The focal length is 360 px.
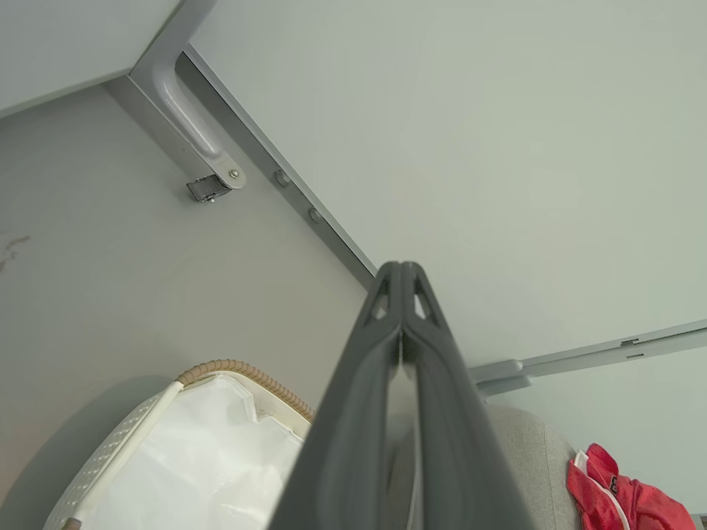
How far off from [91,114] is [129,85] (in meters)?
0.077

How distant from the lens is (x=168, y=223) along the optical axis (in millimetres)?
549

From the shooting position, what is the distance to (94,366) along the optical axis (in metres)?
0.429

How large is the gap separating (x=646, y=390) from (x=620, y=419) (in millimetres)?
148

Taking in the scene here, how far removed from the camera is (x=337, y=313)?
761 mm

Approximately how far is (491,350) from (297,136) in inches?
25.69

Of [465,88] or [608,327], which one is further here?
[608,327]

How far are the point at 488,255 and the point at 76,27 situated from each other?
0.655 meters

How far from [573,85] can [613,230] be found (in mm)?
266

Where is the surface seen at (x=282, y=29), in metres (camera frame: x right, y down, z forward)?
(-0.104, -0.348, 0.521)

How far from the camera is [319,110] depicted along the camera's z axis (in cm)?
58.6

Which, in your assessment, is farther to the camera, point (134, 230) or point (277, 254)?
point (277, 254)

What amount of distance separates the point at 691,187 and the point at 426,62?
448 mm

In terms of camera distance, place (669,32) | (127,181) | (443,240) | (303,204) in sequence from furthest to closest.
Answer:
(303,204) > (443,240) > (127,181) > (669,32)

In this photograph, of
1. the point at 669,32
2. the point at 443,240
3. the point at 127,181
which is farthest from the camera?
the point at 443,240

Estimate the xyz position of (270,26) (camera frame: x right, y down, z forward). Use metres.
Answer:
(-0.122, -0.352, 0.523)

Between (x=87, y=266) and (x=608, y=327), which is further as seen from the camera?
(x=608, y=327)

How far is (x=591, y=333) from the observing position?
2.410 ft

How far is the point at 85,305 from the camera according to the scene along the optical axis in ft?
1.447

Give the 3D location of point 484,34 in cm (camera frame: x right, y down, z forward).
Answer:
(17.4, -30.9, 44.8)

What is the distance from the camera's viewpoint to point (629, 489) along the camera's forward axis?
18.95 inches

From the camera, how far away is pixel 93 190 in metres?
0.486

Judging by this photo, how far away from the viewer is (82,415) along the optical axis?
40.5 centimetres
